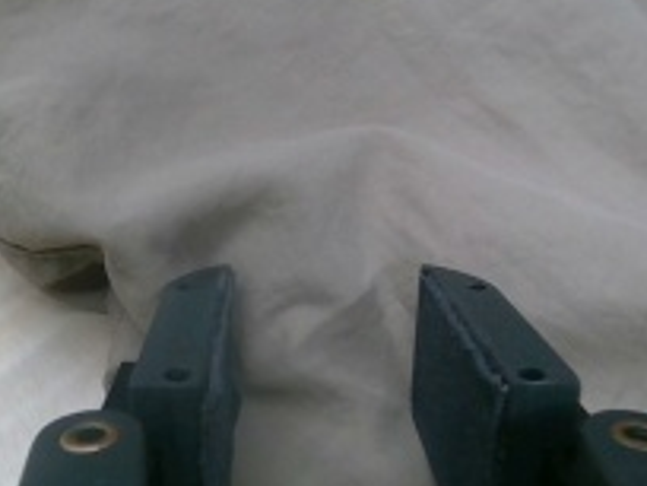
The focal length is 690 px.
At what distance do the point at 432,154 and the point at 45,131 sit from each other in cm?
6.6

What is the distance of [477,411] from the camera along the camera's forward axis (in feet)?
0.258

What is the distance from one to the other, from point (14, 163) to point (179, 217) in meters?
0.026

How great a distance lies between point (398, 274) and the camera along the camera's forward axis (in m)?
0.106

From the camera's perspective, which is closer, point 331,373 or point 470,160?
point 331,373

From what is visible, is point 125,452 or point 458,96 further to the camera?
point 458,96

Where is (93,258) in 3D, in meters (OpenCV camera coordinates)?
(-0.034, 0.002, 0.100)

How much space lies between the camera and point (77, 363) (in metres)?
0.105

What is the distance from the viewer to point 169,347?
0.254 feet

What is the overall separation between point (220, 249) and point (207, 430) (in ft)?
0.112

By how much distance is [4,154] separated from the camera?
0.100 metres

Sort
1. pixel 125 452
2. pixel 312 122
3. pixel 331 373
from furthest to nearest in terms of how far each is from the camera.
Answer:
1. pixel 312 122
2. pixel 331 373
3. pixel 125 452

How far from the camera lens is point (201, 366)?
0.074 metres

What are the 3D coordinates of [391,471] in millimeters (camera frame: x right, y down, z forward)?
(9, 30, 90)

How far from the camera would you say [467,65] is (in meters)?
0.141

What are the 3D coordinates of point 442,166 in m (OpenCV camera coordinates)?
(0.021, -0.013, 0.125)

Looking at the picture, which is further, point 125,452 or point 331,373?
point 331,373

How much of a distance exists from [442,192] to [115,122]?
5.6 cm

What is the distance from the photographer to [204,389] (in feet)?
0.236

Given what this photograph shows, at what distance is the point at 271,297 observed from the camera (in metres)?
0.098

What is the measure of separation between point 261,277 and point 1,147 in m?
0.044

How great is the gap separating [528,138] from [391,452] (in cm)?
7.1

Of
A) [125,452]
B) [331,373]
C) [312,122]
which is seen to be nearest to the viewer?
[125,452]
